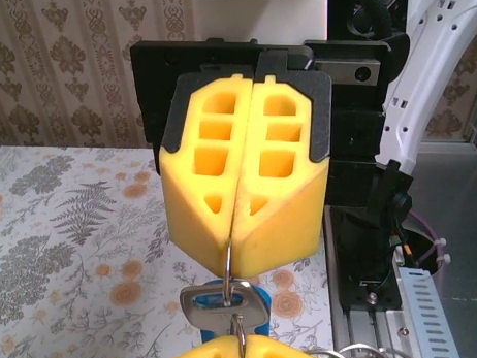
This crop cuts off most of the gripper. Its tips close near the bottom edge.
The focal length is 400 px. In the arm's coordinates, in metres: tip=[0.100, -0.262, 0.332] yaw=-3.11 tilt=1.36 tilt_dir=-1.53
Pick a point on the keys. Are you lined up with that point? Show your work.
Keys: pixel (222, 310)
Spot straight below the gripper: below the image
Error right in the image ≈ -0.005 m
Error up in the image ≈ 0.019 m
Image right, in the arm's axes = (cos(yaw), sin(yaw)) = (cos(-3.11), sin(-3.11)) = (-1.000, -0.032)
Image up, in the arm's axes = (-sin(yaw), cos(yaw)) = (0.032, -1.000)
Move = error right * image right + error up * image up = -0.005 * (-1.000, -0.032) + 0.019 * (0.032, -1.000) = (0.006, -0.019) m
New position = tip + move = (0.100, -0.262) + (0.006, -0.019) = (0.106, -0.281) m
Length of the move = sqrt(0.006^2 + (-0.019)^2) = 0.01992 m
Lined up (within 0.02 m)? 0.01992 < 0.02, so yes
